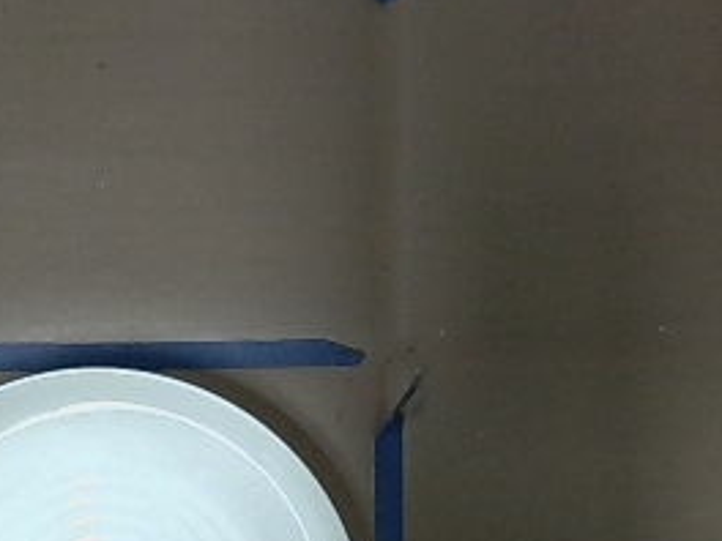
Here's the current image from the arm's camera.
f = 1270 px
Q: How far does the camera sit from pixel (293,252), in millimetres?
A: The depth is 445 millimetres.
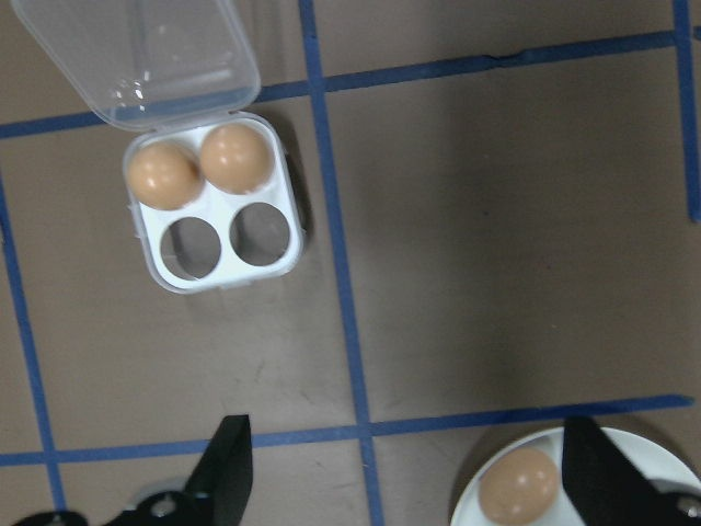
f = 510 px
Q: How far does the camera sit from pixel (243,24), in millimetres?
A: The depth is 340 millimetres.
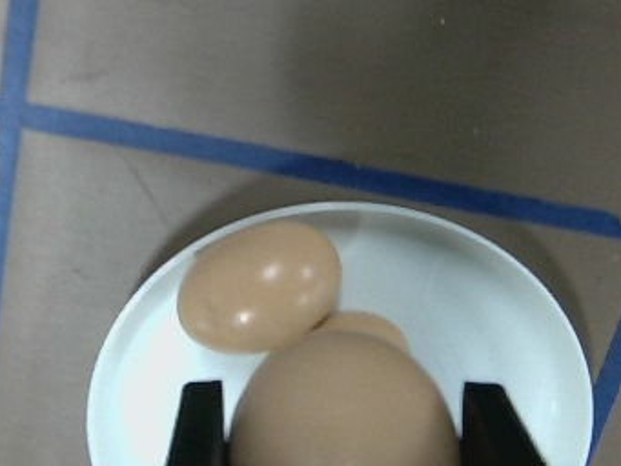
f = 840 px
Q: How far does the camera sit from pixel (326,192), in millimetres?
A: The depth is 304 millimetres.
